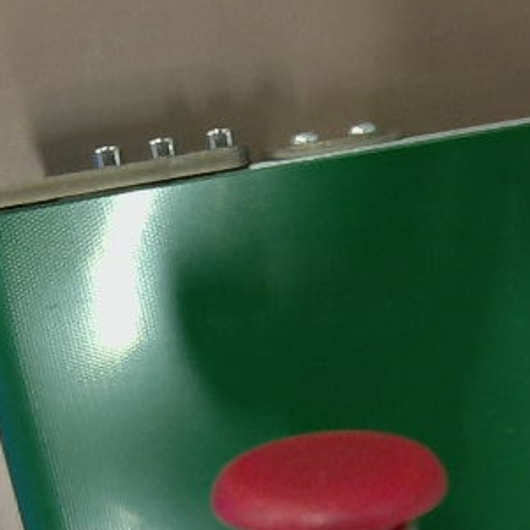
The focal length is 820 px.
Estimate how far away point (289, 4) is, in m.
0.260
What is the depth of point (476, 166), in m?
0.205
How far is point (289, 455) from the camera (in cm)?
15.6
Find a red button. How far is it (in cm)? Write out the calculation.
Position in the image: (328, 493)
Edge pixels: (213, 494), (444, 494)
Size in the image = 444 - 213 = 231 px
Actual size ~ 4.2 cm
Depth = focal length * actual size / size in the image = 820 * 4.2 / 231 = 14.9 cm
